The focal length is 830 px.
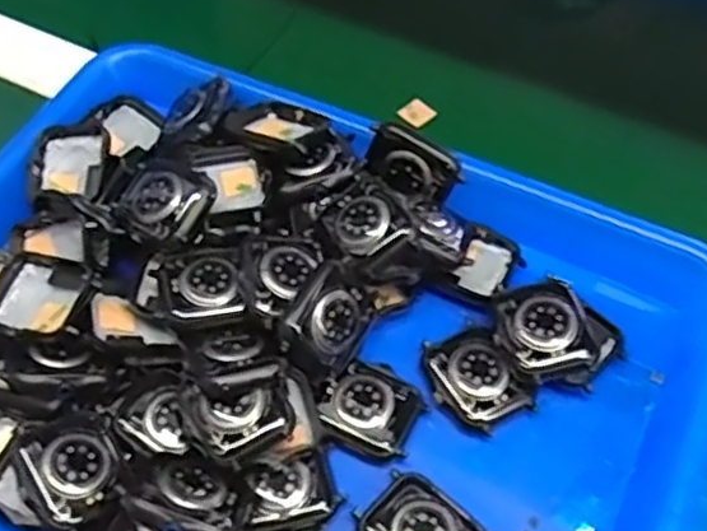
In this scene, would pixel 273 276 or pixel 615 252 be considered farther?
pixel 615 252

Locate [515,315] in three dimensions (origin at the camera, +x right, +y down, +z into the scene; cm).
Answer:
(6.7, 2.1, 34.8)

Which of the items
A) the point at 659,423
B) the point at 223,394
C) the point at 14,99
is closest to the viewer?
the point at 223,394

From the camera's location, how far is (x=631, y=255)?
366mm

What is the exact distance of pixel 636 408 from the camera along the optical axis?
347 millimetres

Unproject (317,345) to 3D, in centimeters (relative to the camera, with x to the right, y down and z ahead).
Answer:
(-1.4, 3.2, 33.0)

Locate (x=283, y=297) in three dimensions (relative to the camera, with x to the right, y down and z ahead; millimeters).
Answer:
(-28, 13, 332)

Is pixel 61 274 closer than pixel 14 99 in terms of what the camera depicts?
Yes

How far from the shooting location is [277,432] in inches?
12.18

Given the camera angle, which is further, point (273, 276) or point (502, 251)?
point (502, 251)

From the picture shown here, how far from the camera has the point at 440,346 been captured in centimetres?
35.4

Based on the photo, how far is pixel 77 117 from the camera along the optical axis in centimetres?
40.6

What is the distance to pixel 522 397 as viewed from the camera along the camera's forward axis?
0.340 metres

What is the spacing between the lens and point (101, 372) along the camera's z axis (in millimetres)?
327

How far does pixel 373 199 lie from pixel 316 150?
40mm

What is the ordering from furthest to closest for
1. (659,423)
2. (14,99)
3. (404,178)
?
(14,99) > (404,178) > (659,423)

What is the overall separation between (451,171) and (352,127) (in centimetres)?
5.2

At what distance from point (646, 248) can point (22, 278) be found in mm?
268

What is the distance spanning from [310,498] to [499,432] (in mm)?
82

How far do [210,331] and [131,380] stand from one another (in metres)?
0.040

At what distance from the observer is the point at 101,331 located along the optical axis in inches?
13.29

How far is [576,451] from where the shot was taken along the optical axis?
0.336 m

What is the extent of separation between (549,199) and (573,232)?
1.8 centimetres
